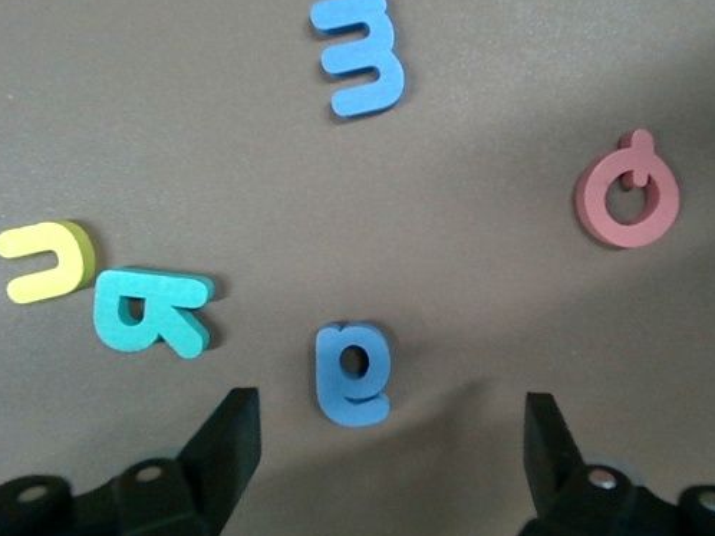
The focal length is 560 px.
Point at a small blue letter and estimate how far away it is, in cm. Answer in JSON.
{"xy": [353, 401], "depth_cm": 18.1}
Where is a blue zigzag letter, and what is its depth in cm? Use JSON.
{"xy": [346, 13], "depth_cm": 17.2}
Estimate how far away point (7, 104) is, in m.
0.17
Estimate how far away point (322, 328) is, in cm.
18.0
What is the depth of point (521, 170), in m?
0.19
